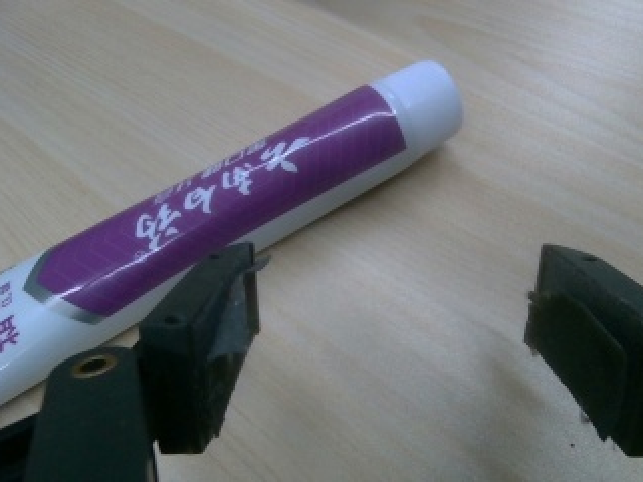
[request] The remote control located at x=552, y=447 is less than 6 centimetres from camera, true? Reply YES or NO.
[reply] remote control not found
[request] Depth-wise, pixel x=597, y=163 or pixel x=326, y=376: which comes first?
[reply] pixel x=326, y=376
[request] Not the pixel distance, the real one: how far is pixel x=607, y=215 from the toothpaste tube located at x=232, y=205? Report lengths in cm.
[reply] ~12.1 centimetres
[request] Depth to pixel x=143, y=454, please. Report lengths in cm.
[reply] ~4.9 centimetres
